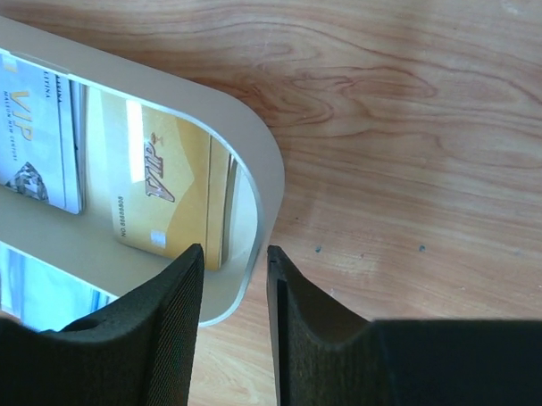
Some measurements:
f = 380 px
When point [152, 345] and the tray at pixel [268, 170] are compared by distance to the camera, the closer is point [152, 345].
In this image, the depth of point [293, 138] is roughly 16.4 cm.
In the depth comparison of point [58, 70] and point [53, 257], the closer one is point [58, 70].
